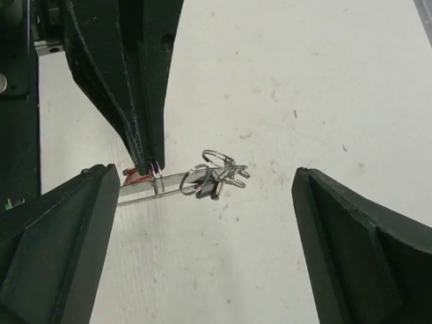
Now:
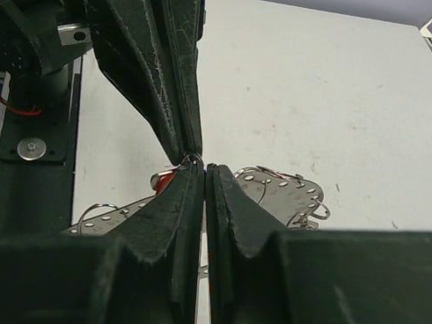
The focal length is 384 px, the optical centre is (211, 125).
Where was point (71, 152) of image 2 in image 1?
[33, 85]
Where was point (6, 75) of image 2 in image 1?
out of view
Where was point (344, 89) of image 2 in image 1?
[310, 13]
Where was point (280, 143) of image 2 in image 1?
[242, 71]
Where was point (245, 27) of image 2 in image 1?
out of view
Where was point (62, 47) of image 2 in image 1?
out of view
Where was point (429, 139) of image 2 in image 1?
[387, 64]
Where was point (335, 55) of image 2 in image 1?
out of view
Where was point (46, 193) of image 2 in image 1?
[11, 127]
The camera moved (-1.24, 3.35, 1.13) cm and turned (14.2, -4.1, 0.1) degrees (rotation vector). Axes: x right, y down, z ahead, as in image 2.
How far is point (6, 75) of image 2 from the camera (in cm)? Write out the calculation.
Match in image 1: out of view, so can't triangulate
Depth by eye ≈ 47.3 cm
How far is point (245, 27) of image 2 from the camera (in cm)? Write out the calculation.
Match in image 1: out of view, so can't triangulate
Depth by eye ≈ 66.8 cm
